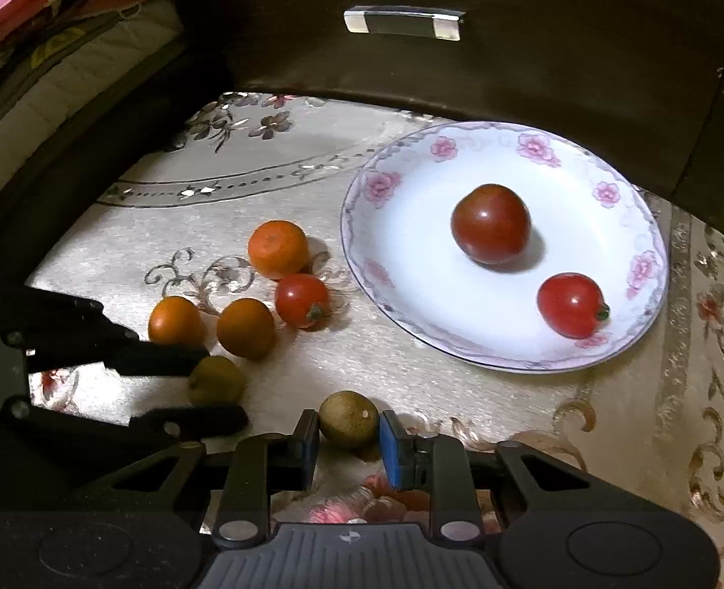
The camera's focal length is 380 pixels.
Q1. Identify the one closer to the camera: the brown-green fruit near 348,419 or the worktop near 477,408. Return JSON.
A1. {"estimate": "brown-green fruit"}

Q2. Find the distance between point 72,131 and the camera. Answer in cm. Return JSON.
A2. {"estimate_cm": 27.8}

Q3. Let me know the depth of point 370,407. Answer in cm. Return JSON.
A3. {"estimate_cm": 14.2}

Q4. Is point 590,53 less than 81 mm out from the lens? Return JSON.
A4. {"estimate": false}

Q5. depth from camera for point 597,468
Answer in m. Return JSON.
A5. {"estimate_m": 0.135}

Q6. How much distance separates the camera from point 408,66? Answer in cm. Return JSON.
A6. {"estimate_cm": 26.7}

